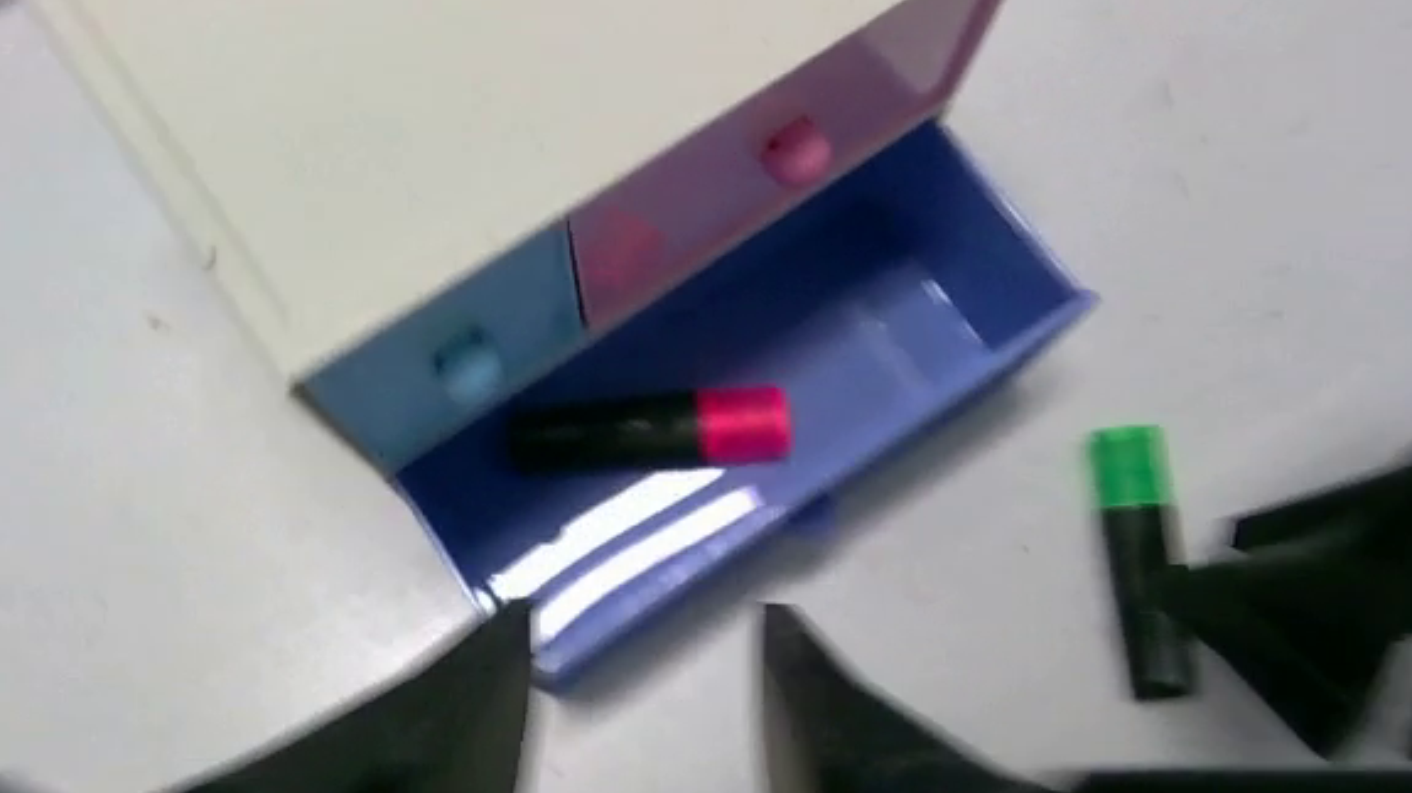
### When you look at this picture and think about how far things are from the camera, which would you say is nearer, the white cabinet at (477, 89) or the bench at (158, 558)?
the white cabinet

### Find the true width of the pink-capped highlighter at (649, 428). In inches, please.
1.1 inches

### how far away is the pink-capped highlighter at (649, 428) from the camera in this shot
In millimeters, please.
360 millimeters

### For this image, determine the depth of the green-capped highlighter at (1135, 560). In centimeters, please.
36.0 centimeters

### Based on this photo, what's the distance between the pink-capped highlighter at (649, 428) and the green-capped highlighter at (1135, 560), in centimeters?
18.9 centimeters

